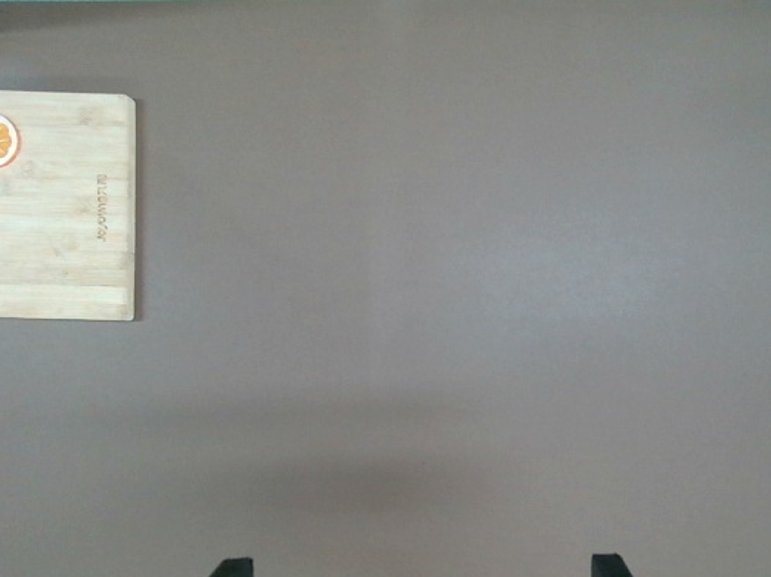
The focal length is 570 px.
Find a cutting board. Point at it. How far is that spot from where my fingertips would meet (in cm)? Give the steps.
Where the fingertips would meet: at (423, 564), depth ~ 16.4 cm
Cutting board: at (59, 148), depth ~ 60.2 cm
Ahead = object depth - fingertip depth = 60.2 - 16.4 = 43.8 cm
Right of the fingertips ~ -41.6 cm
Down from the fingertips ~ -28.1 cm
Total distance = sqrt(ahead**2 + right**2 + down**2) = sqrt(43.8**2 + (-41.6)**2 + (-28.1)**2) = 66.6 cm
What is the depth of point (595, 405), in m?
0.621
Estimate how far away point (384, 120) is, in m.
0.609
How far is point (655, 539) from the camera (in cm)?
62.8
